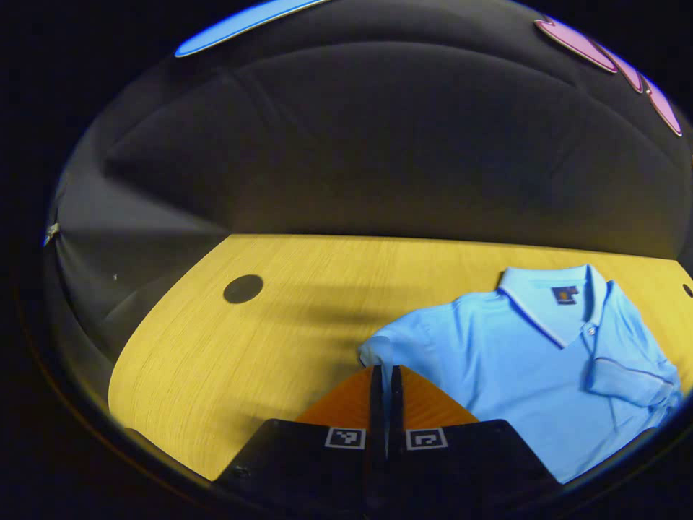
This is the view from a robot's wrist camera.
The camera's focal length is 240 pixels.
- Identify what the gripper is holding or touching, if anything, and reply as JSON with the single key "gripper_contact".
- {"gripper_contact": "light blue fabric"}
- If I'm looking through this camera, how far away is the spot at pixel column 529, row 133 (millimetres)?
- 129 mm
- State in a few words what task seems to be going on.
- Folding a polo shirt
- What's the depth to the wooden table near column 253, row 347 (millimetres)?
- 189 mm
- Is the light blue polo shirt near column 526, row 361 nearer to the camera than the spot at pixel column 408, row 388, or the other way round?
- the spot at pixel column 408, row 388
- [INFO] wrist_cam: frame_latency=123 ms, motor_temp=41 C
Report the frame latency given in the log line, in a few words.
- 123 ms
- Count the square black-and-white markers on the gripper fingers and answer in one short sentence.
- There are two square markers on the gripper fingers.
